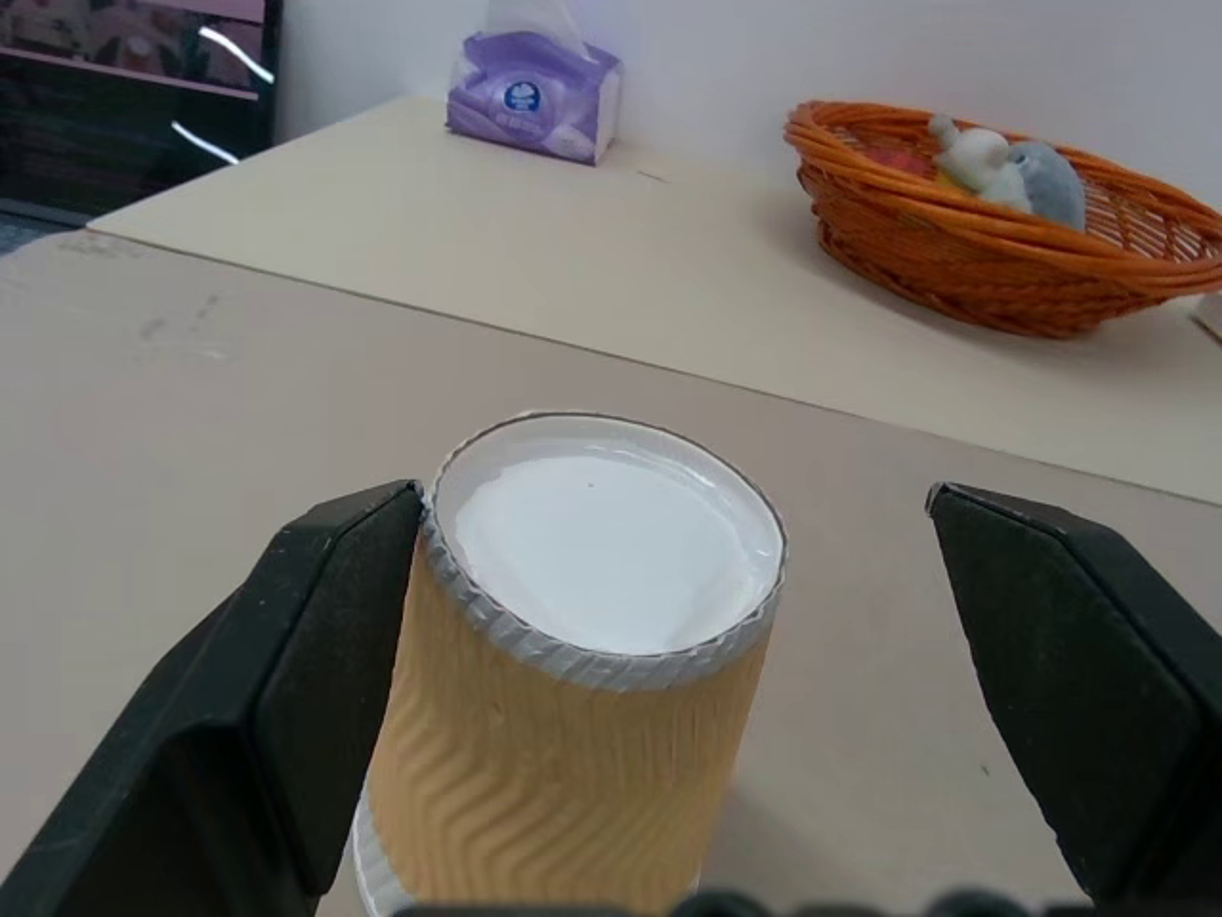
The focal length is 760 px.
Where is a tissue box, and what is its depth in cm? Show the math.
Pixel: (524, 90)
Edge pixels: (524, 147), (549, 37)
Size in pixels = sqrt((549 - 524)^2 + (147 - 37)^2) = 113 px
Real size: about 8.5 cm
Depth = focal length * real size / size in pixels = 760 * 8.5 / 113 = 57.2 cm
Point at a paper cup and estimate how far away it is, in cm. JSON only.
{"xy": [600, 564], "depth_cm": 10.7}
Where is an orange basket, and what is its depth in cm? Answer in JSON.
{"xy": [990, 266], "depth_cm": 41.1}
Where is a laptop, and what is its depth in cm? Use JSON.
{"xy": [184, 77], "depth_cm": 65.5}
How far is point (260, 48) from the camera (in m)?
0.64
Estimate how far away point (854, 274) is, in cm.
48.9
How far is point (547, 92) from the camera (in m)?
0.57
